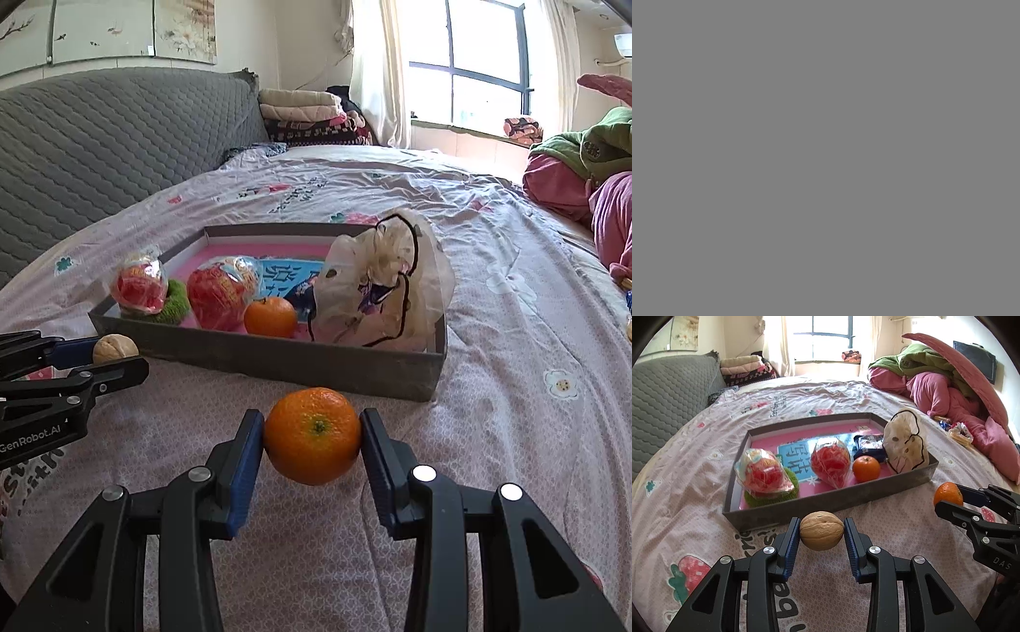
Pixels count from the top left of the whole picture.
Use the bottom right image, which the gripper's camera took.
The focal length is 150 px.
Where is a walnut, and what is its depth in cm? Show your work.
Location: (821, 531)
Edges: (821, 510), (821, 551)
Apparent size = 551 - 510 = 41 px
Real size ≈ 3.0 cm
Distance = focal length * real size / apparent size = 150 * 3.0 / 41 = 11.0 cm
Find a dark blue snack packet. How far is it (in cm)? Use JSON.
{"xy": [868, 446], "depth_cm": 22.3}
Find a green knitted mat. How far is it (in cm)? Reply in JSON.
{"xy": [777, 498], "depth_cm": 15.5}
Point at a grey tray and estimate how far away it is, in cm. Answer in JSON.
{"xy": [826, 503], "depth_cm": 15.8}
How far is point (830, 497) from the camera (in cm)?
15.4
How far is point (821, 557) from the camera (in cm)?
13.1
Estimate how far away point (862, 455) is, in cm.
22.0
